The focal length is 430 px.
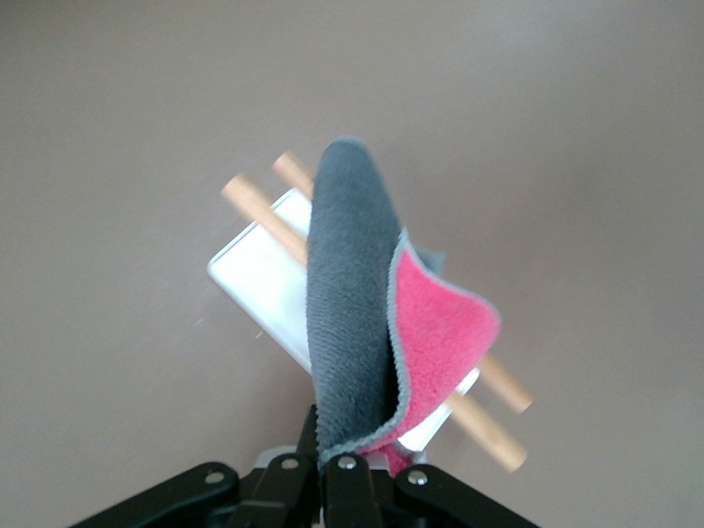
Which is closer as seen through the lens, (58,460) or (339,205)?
(339,205)

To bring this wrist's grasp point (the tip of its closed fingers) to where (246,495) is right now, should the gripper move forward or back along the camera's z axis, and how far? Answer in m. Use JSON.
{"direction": "back", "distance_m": 0.056}

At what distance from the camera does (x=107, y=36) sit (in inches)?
14.40

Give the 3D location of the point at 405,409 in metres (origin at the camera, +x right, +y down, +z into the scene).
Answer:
(0.017, 0.047, 0.142)

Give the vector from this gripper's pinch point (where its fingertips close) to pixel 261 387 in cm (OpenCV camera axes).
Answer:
(-6.6, 3.4, 18.1)

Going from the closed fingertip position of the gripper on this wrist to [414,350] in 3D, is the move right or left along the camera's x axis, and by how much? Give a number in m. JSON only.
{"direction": "right", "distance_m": 0.032}

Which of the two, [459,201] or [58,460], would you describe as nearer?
[58,460]

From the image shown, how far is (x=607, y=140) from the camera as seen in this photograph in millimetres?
478

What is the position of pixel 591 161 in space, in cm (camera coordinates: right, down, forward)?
(26.0, -11.9, 46.7)

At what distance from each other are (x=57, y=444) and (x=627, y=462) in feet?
1.628

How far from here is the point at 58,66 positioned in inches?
13.85

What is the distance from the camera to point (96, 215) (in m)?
0.338

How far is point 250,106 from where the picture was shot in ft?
1.263

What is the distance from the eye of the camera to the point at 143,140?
35.8 cm

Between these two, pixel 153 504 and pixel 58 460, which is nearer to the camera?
pixel 153 504

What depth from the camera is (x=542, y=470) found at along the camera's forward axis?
390 mm

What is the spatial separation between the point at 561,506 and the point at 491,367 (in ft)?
0.672

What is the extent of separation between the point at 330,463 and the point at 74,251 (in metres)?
0.309

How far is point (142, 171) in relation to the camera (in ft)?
1.158

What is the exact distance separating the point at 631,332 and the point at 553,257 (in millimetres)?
116

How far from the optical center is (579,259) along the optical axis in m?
0.440

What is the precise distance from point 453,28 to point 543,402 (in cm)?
39.6

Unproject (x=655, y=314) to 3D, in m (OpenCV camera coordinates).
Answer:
(0.320, 0.048, 0.451)

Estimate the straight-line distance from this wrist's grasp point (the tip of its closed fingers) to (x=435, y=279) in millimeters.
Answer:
72

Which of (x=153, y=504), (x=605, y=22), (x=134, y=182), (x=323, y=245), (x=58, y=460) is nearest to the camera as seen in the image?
(x=153, y=504)

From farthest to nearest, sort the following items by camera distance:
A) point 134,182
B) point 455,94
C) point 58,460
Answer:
point 455,94 → point 134,182 → point 58,460

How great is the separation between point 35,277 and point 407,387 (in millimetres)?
316
